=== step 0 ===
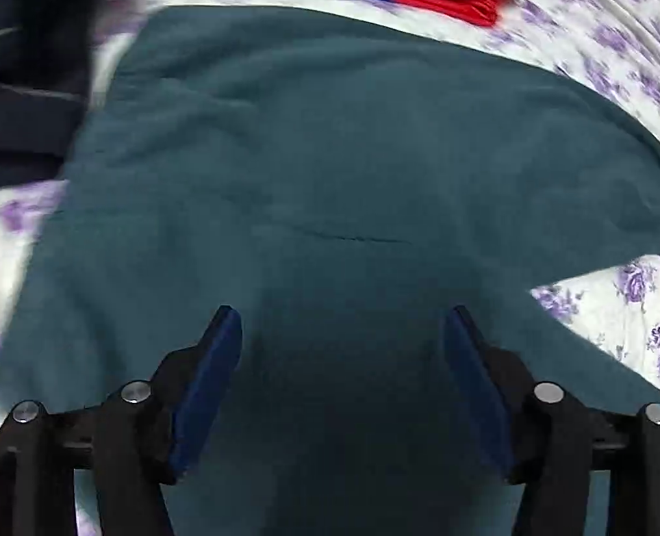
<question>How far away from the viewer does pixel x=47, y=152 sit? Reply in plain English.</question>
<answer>The z-distance from the camera to pixel x=47, y=152 is 152 mm.</answer>
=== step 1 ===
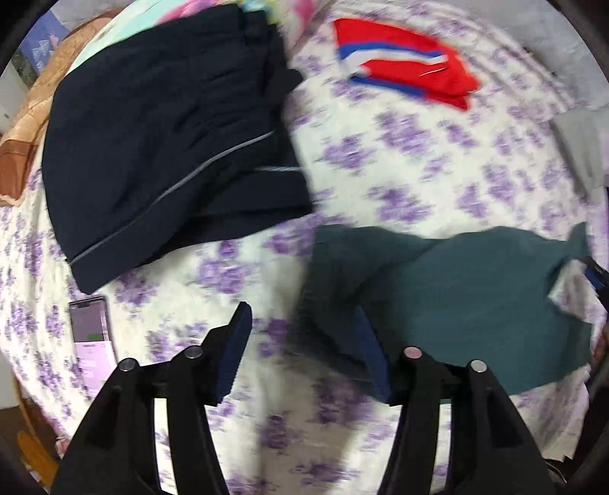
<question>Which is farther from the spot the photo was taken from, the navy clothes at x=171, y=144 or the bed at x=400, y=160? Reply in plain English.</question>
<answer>Of the pair the navy clothes at x=171, y=144 and the bed at x=400, y=160, the one farther out is the bed.</answer>
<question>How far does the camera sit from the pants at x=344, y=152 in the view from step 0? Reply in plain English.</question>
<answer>The pants at x=344, y=152 in the view from step 0 appears at a camera distance of 192 mm.</answer>
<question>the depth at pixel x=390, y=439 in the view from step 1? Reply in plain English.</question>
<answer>Pixel x=390, y=439 in the view from step 1 is at a depth of 162 mm.</answer>
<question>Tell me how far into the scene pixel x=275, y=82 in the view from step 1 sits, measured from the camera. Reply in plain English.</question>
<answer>Relative to the camera, pixel x=275, y=82 in the view from step 1 sits at a depth of 155 mm.</answer>
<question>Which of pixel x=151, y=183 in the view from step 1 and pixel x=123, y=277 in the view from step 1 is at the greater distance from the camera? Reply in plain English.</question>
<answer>Of the pair pixel x=151, y=183 in the view from step 1 and pixel x=123, y=277 in the view from step 1, the one farther out is pixel x=123, y=277 in the view from step 1.</answer>
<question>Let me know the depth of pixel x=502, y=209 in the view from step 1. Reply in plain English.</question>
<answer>Measured from the camera, pixel x=502, y=209 in the view from step 1 is 220 mm away.</answer>
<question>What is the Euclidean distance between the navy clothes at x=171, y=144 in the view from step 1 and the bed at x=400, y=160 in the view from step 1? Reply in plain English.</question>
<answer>The segment joining the navy clothes at x=171, y=144 in the view from step 1 and the bed at x=400, y=160 in the view from step 1 has a length of 216 mm.</answer>
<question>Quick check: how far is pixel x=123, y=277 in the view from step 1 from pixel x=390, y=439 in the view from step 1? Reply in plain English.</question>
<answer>The actual distance between pixel x=123, y=277 in the view from step 1 and pixel x=390, y=439 in the view from step 1 is close to 303 mm.</answer>
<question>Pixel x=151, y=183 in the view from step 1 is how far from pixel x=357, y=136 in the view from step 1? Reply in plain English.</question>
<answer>The vector from pixel x=357, y=136 in the view from step 1 to pixel x=151, y=183 in the view from step 1 has a length of 202 mm.</answer>
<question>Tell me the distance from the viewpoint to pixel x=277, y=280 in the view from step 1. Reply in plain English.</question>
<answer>The photo places pixel x=277, y=280 in the view from step 1 at a depth of 193 mm.</answer>
